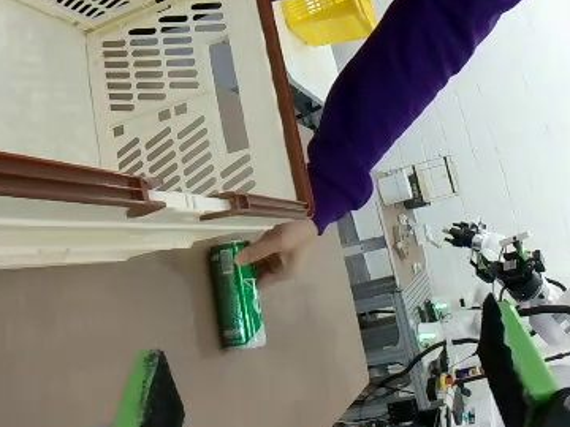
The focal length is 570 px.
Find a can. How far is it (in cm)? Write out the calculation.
Location: (235, 293)
Edges: (215, 298), (257, 292)
Apparent size = sqrt((257 - 215)^2 + (298 - 292)^2) = 42 px
True size ≈ 5.5 cm
Depth = focal length * true size / apparent size = 570 * 5.5 / 42 = 74.6 cm
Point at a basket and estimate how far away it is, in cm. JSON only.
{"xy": [2, 70], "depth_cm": 43.4}
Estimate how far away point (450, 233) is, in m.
3.045
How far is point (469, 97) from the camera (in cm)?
423.5
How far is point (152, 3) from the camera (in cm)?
54.1
